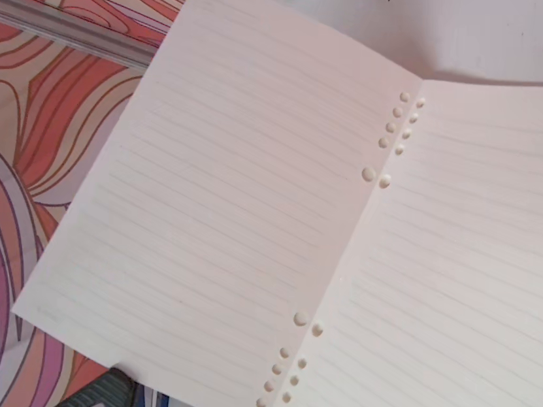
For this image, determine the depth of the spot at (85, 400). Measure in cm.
around 25 cm
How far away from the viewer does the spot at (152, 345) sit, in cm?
around 26 cm
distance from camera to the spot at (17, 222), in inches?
around 31 in
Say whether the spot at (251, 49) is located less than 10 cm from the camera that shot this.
no
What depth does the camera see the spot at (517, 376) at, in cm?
around 17 cm
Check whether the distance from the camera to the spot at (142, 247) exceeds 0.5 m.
no
